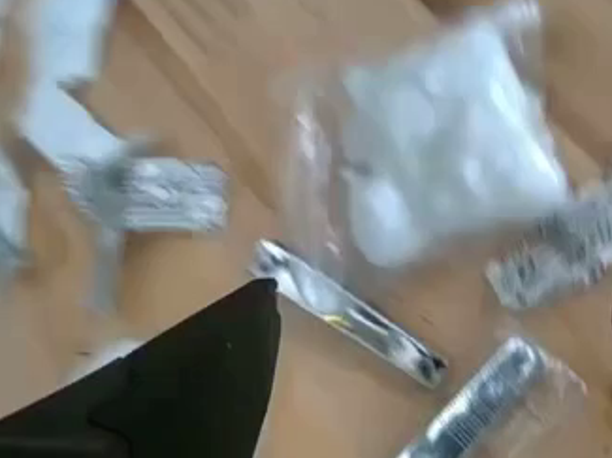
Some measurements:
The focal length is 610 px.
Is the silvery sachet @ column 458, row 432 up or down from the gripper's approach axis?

It's down in the gripper's frame.

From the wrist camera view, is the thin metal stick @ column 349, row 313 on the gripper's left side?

yes

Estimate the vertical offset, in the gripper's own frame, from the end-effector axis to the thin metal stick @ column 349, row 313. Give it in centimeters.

Go 5.7 centimeters down.

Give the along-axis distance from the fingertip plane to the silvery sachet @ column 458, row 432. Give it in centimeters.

About 6.1 centimeters, forward only.

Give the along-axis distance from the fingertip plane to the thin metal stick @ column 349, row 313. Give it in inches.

About 3.4 inches along the axis.

